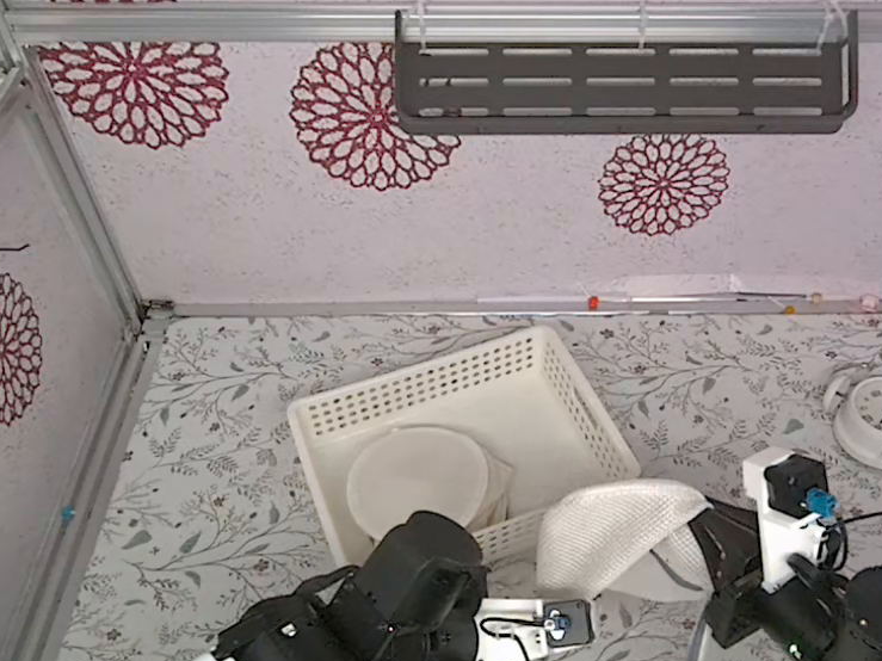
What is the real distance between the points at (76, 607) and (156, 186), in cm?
52.0
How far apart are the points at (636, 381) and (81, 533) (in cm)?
69.8
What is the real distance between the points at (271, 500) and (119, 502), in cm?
17.8
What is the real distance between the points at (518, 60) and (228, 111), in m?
0.357
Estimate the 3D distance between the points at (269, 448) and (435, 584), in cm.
58.1
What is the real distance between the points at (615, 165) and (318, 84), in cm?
37.6
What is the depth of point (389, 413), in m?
1.096
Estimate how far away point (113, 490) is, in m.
1.055
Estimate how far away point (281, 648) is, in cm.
53.0
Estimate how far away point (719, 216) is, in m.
1.200
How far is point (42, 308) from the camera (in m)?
1.062
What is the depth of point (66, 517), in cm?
107.4
